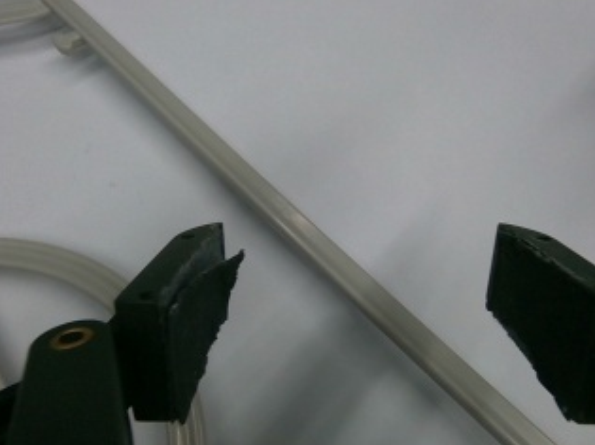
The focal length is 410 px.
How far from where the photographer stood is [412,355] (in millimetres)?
138

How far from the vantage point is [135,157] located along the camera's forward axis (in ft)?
0.565

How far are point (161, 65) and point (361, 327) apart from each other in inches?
6.00

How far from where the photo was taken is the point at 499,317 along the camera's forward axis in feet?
0.311

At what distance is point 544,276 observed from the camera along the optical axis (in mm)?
79

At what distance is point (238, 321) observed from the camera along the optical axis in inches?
5.59

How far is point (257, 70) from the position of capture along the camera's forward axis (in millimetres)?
201

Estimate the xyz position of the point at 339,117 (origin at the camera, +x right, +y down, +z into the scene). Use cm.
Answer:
(1.9, -4.8, 18.9)

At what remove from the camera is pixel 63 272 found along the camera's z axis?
146 mm

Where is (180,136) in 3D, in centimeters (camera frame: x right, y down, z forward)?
(-4.9, -3.6, 17.6)

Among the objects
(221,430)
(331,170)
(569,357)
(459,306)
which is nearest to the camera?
(569,357)

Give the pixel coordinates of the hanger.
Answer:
[320,246]

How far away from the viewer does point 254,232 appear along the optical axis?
15.8 centimetres

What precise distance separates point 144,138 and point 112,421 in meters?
0.145

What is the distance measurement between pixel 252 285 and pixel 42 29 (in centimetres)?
16.9

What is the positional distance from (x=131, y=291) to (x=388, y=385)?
9.5 cm

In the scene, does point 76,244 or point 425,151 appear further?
point 425,151

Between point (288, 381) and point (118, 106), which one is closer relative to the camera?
point (288, 381)
